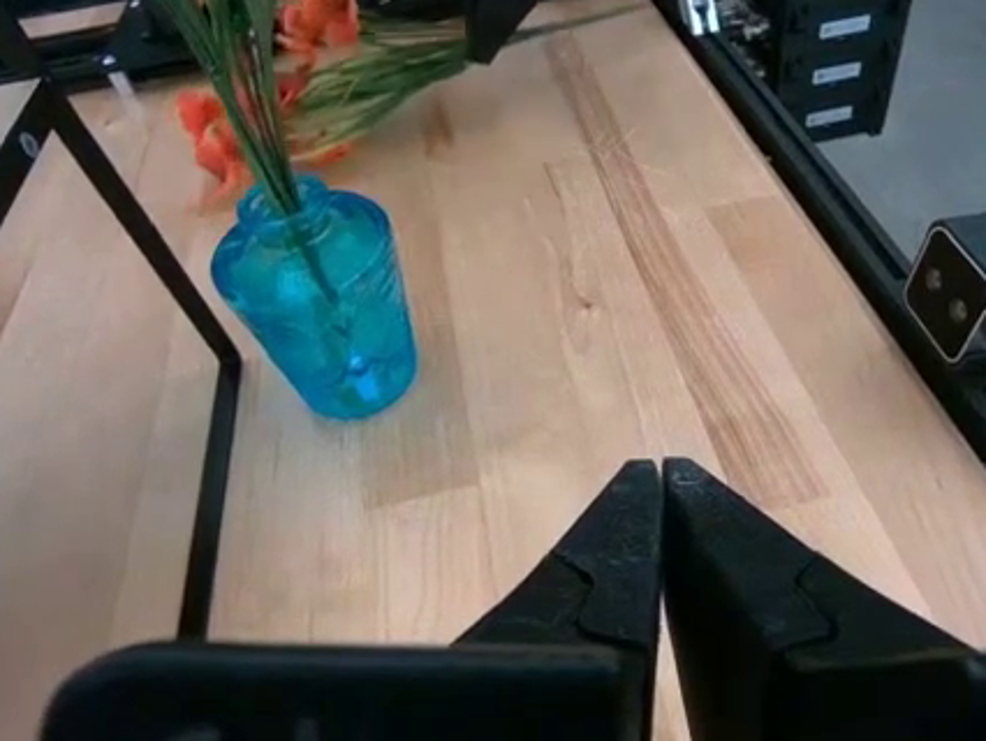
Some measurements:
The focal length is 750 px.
Operator: How long is the blue vase at its longest point?
[A] 4.1 inches [B] 7.0 inches
Robot: [A]
Operator: How far away does the blue vase sit from the point where this was shot?
[A] 11.0 inches [B] 22.4 inches
Robot: [A]
Operator: How wide does the hand have to open to take the blue vase?
[A] 2.6 inches [B] 5.3 inches
Robot: [A]
